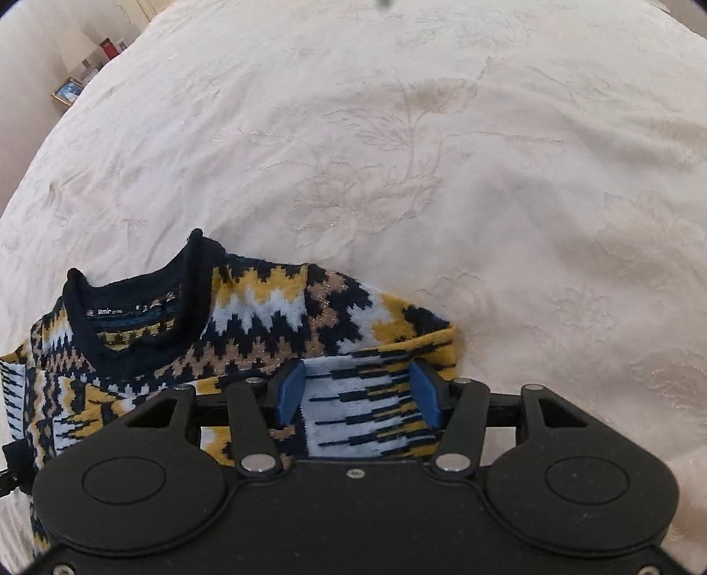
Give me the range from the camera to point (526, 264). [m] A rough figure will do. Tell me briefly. Somewhere near 0.15 m.
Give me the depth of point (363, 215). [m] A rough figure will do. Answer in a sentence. Point (363, 215) sits about 0.19 m away.
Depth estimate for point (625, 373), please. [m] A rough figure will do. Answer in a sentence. It's roughly 0.11 m from the lens.
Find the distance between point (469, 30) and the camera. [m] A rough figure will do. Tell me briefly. About 0.27 m from the camera.
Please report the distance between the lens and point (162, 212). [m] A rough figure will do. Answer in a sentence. It's about 0.24 m away.
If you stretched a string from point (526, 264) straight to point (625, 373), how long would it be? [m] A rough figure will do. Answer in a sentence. My estimate is 0.08 m.
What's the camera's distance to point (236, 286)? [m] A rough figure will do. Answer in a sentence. The depth is 0.18 m.
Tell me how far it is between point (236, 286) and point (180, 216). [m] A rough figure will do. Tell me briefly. About 0.11 m, straight-line.
